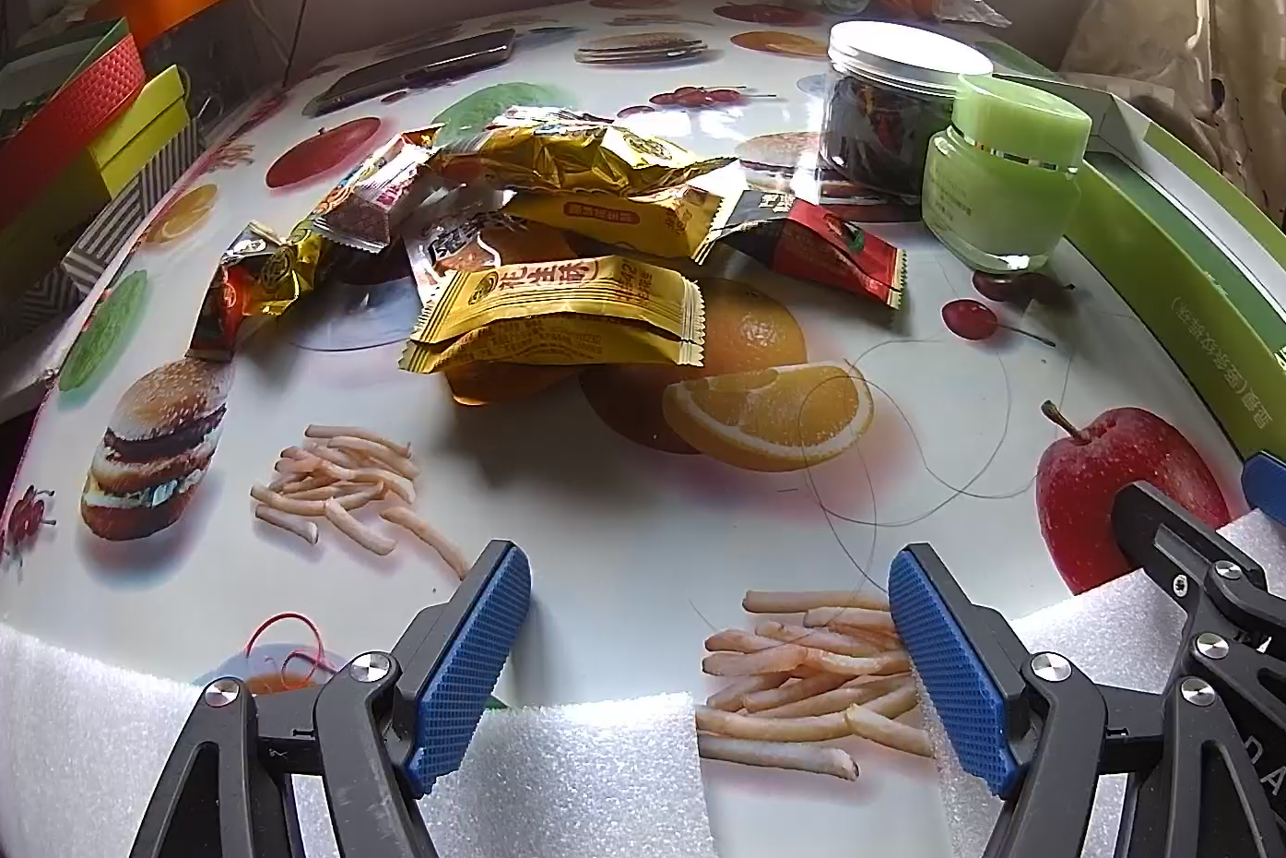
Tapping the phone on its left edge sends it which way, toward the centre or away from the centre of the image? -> Toward the centre
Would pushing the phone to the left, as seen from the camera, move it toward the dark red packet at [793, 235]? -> No
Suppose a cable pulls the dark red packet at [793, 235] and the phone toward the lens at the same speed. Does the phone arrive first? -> No
